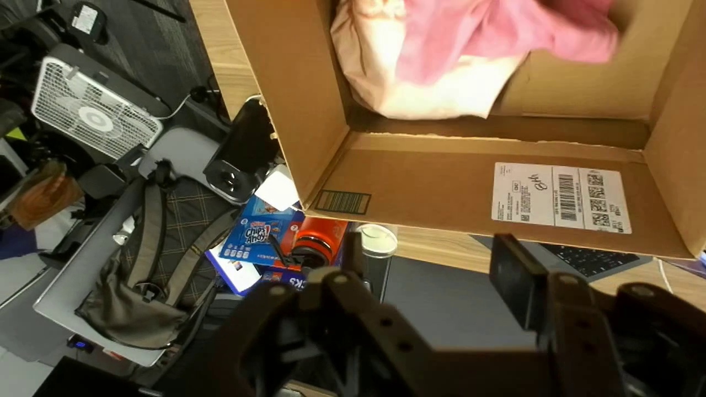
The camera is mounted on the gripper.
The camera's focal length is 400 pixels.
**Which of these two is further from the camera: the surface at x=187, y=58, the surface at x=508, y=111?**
the surface at x=187, y=58

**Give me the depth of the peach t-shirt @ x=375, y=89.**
about 0.66 m

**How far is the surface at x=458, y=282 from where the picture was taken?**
about 1.01 m

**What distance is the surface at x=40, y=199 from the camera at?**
about 2.29 m

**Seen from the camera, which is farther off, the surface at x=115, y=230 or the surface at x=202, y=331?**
the surface at x=202, y=331

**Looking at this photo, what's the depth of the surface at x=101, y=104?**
about 1.86 m

